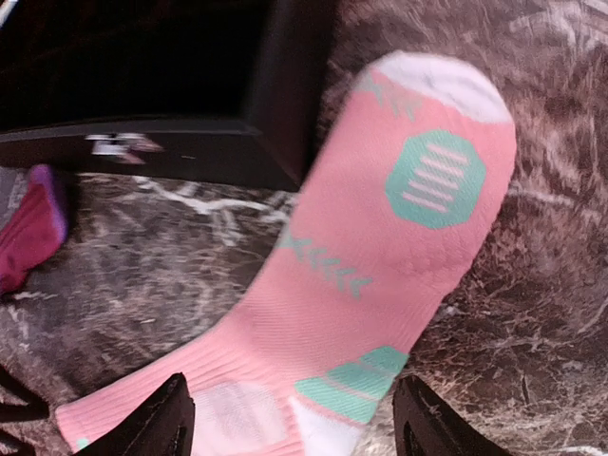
The distance from the camera to the spot at [380, 103] is 0.149 m.
The camera is separated from the spot at [193, 119] by 0.105 m.
The depth of the spot at [349, 310] is 0.148 m.
From the lens, the spot at [184, 236] is about 0.185 m away.
The distance of the spot at [281, 181] from the spot at [454, 215] is about 0.084 m.
